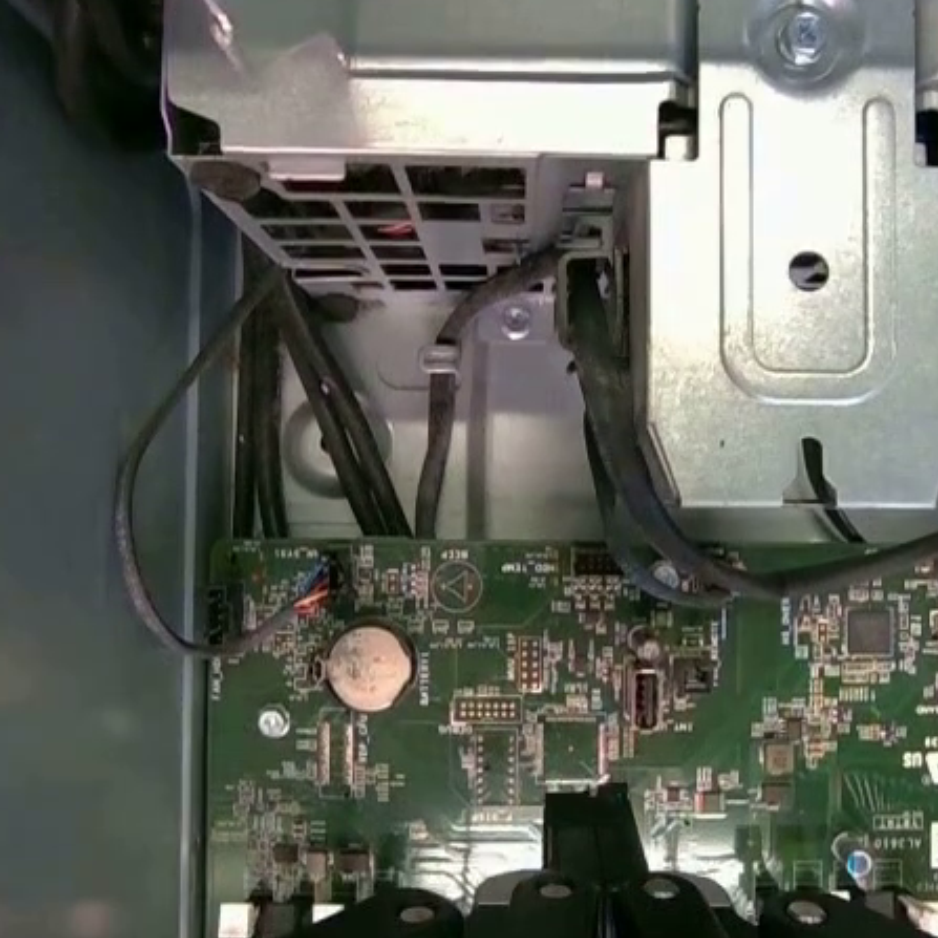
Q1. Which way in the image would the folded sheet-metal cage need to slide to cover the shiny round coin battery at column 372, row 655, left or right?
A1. left

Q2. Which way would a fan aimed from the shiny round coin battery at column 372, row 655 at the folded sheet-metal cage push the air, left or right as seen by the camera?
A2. right

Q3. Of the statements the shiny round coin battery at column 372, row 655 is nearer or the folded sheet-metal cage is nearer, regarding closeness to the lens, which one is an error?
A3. the shiny round coin battery is nearer

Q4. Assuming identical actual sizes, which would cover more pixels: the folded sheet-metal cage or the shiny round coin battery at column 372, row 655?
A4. the folded sheet-metal cage

